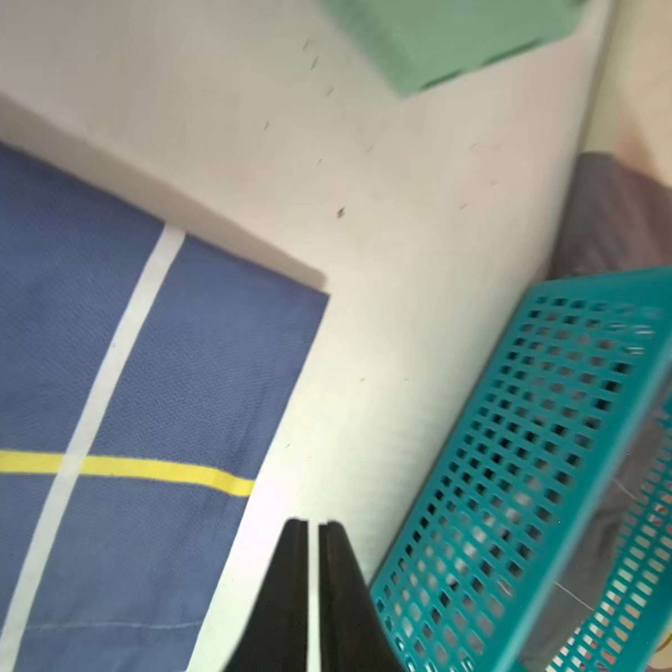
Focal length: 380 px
How far off are the gripper fingertips from the basket located at (x=596, y=337)?
(A) 12.0 inches
(B) 8.5 inches
(C) 17.1 inches
B
Estimate the distance from the fingertips to the cloth located at (x=17, y=264).
(A) 8.2 inches
(B) 5.5 inches
B
